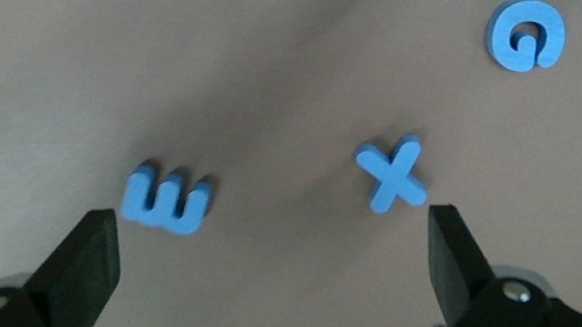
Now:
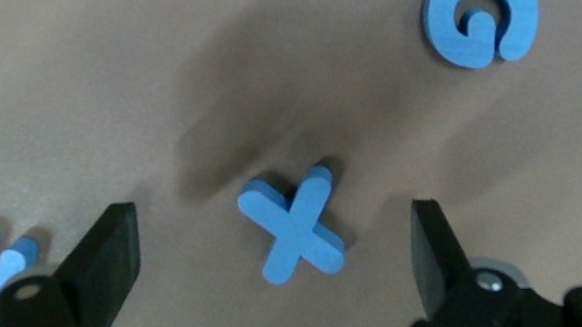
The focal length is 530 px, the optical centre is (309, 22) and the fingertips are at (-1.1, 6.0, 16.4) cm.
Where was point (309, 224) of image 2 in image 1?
[404, 173]
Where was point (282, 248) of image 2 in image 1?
[385, 189]
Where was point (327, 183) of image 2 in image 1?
[418, 146]
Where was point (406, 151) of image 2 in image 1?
[470, 125]
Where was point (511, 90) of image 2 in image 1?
[542, 85]
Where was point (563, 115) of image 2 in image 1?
[575, 102]
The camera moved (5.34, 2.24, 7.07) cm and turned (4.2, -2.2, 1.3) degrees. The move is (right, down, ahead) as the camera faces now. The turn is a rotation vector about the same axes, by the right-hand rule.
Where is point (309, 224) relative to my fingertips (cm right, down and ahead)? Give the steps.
Same point in image 1: (404, 173)
Lens distortion: small
Corrected for the turn = (404, 173) rotated by (-4.2, 2.2, -1.3) degrees = (432, 215)
Parallax in x = 432 − 309 = 123 px
Pixels from centre = 432 − 309 = 123 px
Depth = (focal length × move right − pixels from centre × move ahead) ÷ parallax = (530 × 5.34 − 123 × 7.07) ÷ 123 = (2830.2 − 869.61) ÷ 123 = 1960.59 ÷ 123 = 15.9 cm
Right of the camera = (x − centre x) × depth ÷ focal length = (309 − 309) × 15.9 ÷ 530 = 0.0 cm
Down from the camera = (y − centre y) × depth ÷ focal length = (224 − 22) × 15.9 ÷ 530 = 6.1 cm
Offset = (right, down, depth) − fingertips = (0.0, 6.1, 15.9) − (-1.1, 6.0, 16.4) = (1.1, 0.1, -0.5) cm
Between the fingers? yes
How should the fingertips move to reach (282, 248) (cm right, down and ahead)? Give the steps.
Same point in image 1: (385, 189)
Lens distortion: small
Corrected for the turn = (385, 189) rotated by (-4.2, 2.2, -1.3) degrees = (413, 232)
Parallax in x = 413 − 282 = 131 px
Pixels from centre = 413 − 309 = 104 px
Depth = (focal length × move right − pixels from centre × move ahead) ÷ parallax = (530 × 5.34 − 104 × 7.07) ÷ 131 = (2830.2 − 735.28) ÷ 131 = 2094.92 ÷ 131 = 16.0 cm
Right of the camera = (x − centre x) × depth ÷ focal length = (282 − 309) × 16.0 ÷ 530 = -0.8 cm
Down from the camera = (y − centre y) × depth ÷ focal length = (248 − 22) × 16.0 ÷ 530 = 6.8 cm
Offset = (right, down, depth) − fingertips = (-0.8, 6.8, 16.0) − (-1.1, 6.0, 16.4) = (0.3, 0.8, -0.4) cm
Between the fingers? yes
